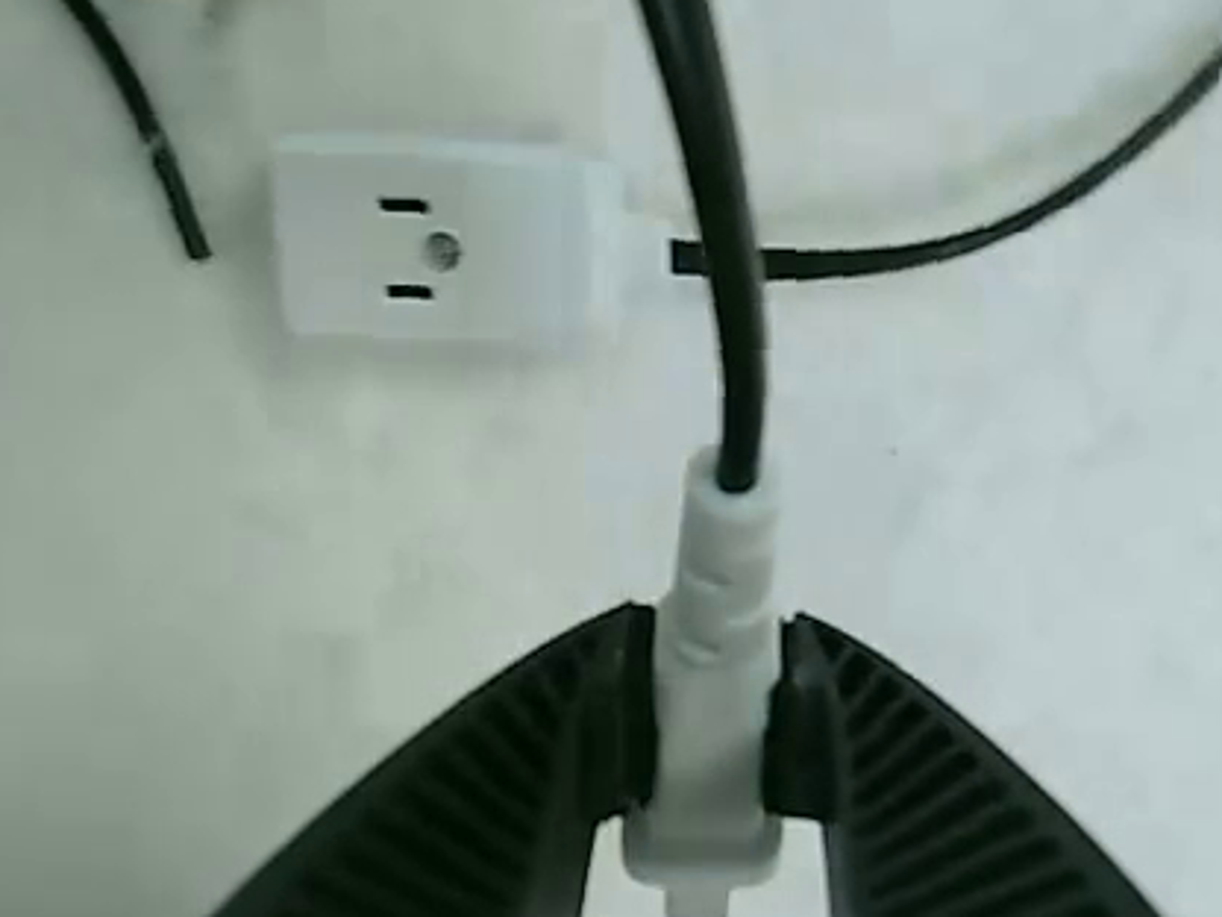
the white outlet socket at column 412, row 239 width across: 3 cm.
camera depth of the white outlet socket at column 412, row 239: 19 cm.
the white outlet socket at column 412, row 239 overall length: 6 cm.
